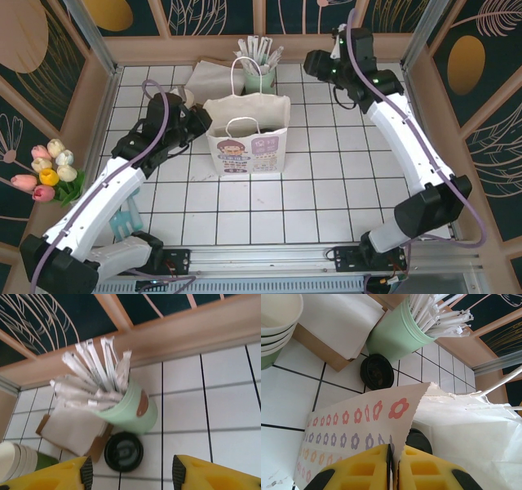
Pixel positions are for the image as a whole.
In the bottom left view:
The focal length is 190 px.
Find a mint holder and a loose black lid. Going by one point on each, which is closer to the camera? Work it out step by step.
Mint holder: at (130, 411), depth: about 36.4 cm
Loose black lid: at (123, 451), depth: about 44.0 cm
Comparison: 36.4 < 44.0
Closer: mint holder
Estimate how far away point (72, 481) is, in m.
0.07
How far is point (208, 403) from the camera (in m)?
0.42
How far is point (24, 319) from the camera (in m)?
0.48
